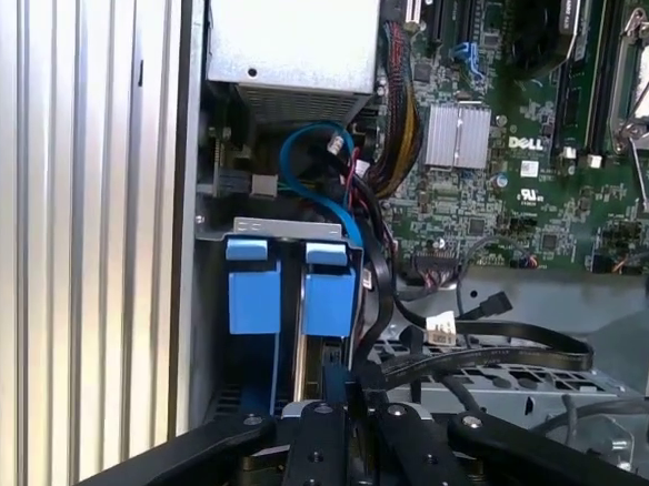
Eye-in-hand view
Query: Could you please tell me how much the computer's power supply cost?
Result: I'm sorry, but the photo can't tell me what it cost.
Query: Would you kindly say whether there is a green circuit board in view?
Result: Yes, there is a green circuit board at the upper right.
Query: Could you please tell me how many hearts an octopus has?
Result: An octopus has three hearts.
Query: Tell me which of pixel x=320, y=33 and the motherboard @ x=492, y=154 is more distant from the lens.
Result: the motherboard @ x=492, y=154
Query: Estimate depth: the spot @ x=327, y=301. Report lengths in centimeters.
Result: roughly 18.3 cm
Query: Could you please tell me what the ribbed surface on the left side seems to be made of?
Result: It seems to be made of bare metal, probably aluminium.
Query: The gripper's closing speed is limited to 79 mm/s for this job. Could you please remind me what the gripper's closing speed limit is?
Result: The gripper's closing speed is limited to 79 mm/s.
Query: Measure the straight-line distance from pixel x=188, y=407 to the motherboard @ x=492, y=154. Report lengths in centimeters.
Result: roughly 26.3 cm
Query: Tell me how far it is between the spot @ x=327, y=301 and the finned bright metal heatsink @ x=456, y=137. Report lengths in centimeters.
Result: roughly 18.4 cm
